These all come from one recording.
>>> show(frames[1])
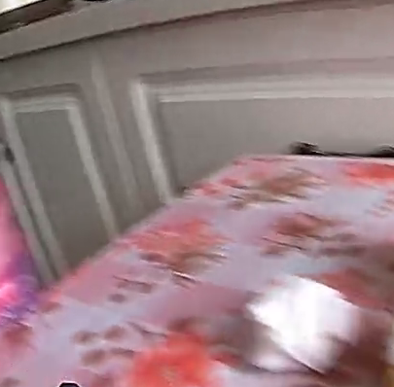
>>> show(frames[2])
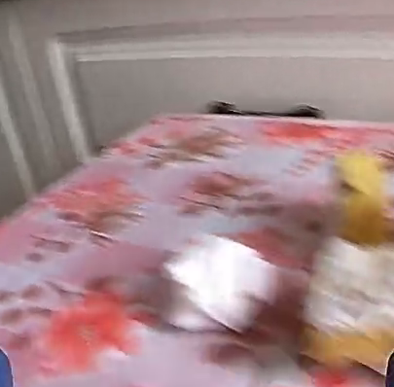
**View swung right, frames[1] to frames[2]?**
Yes.

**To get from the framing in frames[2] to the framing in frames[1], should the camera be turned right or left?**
Left.

